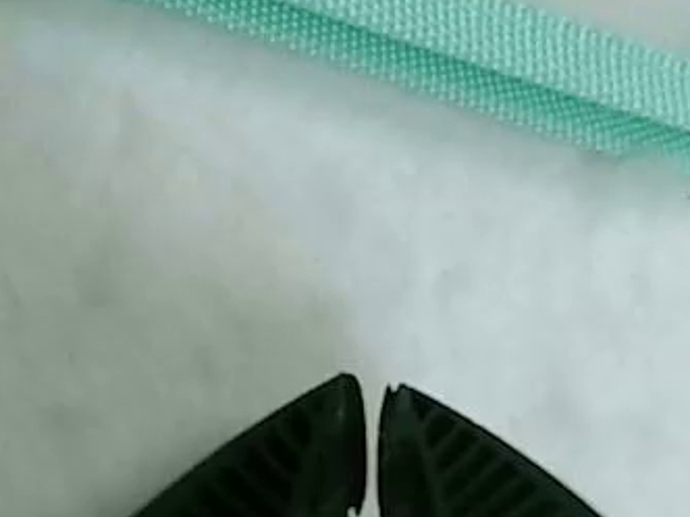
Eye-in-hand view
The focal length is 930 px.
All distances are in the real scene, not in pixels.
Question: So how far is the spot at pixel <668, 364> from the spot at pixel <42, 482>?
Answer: That's roughly 10.2 centimeters.

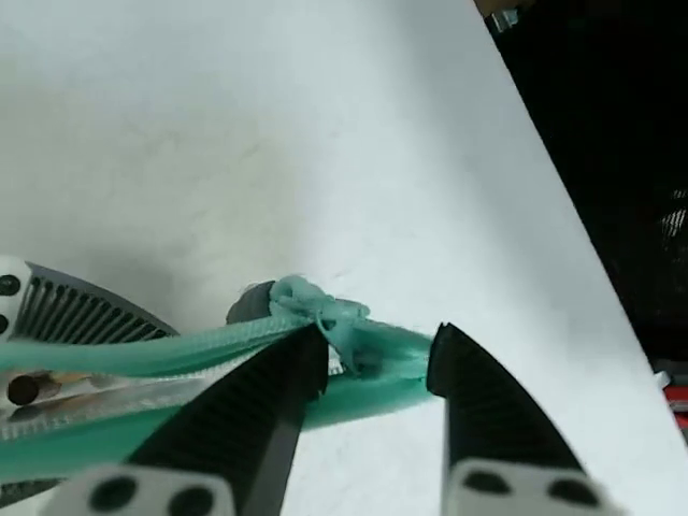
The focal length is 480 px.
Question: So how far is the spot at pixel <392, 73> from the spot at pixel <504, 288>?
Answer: That's roughly 20.1 centimeters.

